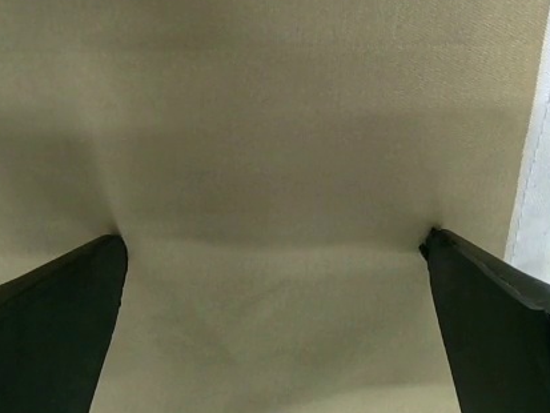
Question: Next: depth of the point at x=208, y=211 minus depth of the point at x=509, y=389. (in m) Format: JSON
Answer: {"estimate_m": 0.049}

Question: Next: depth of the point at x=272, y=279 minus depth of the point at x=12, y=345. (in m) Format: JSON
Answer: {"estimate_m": 0.061}

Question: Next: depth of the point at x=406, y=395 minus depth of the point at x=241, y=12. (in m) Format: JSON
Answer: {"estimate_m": 0.061}

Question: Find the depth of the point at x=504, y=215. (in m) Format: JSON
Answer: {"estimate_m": 0.143}

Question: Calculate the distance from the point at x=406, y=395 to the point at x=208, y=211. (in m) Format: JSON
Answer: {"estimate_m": 0.095}

